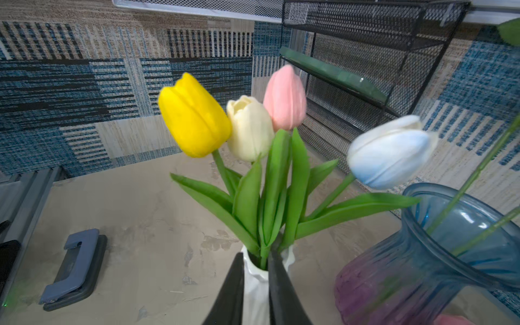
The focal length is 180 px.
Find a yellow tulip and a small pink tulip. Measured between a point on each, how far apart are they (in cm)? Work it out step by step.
Yellow tulip: pixel (197, 122), depth ≈ 9.7 cm
Small pink tulip: pixel (284, 98), depth ≈ 12.4 cm
Gap in the image plane ≈ 5.4 cm
Depth gap = 12.4 - 9.7 = 2.7 cm
Distance = sqrt(gap in the image plane^2 + depth gap^2) = sqrt(5.4^2 + 2.7^2) = 6.0 cm
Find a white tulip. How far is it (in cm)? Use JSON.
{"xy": [390, 151], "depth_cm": 9.7}
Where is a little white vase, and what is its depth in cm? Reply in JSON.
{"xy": [257, 295], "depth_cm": 17.9}
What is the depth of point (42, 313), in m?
0.269
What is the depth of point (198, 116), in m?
0.097
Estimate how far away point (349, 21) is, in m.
0.441
